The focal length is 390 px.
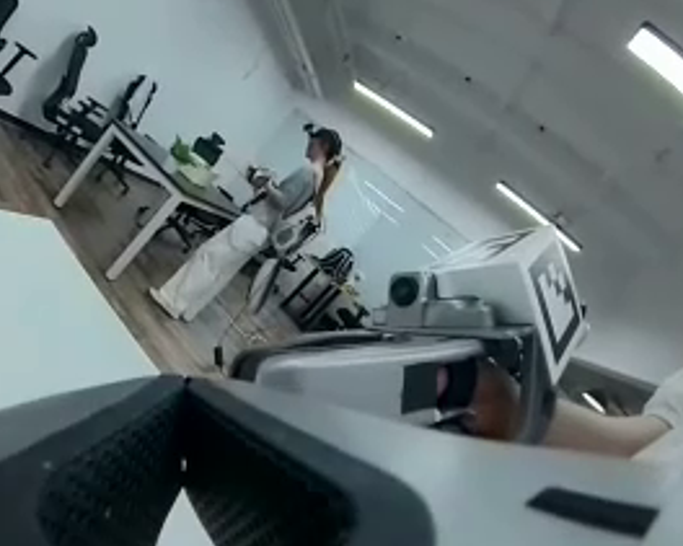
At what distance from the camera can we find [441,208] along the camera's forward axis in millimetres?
5807

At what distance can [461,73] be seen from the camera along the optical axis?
4.693m

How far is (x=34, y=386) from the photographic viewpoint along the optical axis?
1.086 ft

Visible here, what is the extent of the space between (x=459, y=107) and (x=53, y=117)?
4.999 m

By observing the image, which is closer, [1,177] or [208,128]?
[1,177]

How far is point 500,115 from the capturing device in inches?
197.12

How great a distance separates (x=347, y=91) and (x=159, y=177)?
15.179 feet

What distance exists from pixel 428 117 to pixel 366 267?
2.368 m

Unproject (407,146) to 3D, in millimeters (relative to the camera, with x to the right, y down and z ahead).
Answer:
(1031, -1813, 5824)

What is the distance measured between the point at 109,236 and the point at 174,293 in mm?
719

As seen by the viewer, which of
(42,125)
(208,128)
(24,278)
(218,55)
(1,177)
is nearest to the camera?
(24,278)

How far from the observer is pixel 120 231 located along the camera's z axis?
2.736 m

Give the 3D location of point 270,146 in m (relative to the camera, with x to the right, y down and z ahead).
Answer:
(-1.026, -1.953, 5.826)

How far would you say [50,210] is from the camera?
6.563 ft

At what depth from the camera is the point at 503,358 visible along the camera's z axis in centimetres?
20.2

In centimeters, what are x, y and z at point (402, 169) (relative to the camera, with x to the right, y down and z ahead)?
(92.2, -146.3, 581.2)

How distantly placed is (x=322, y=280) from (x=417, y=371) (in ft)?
15.930

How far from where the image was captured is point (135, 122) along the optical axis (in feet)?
11.758

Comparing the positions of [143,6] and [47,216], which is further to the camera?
[143,6]

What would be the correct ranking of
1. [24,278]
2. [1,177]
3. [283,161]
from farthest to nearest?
[283,161] → [1,177] → [24,278]

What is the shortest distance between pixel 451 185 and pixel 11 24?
5.660 m

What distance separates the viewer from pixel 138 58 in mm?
3024
